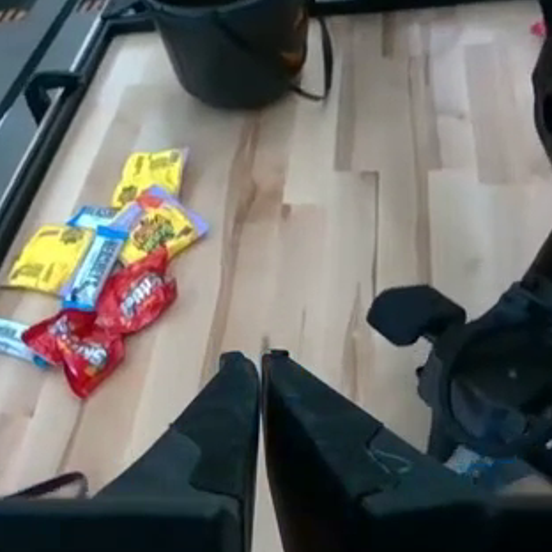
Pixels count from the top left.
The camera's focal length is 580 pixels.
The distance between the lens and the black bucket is 562 mm.
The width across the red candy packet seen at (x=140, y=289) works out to 74 mm.
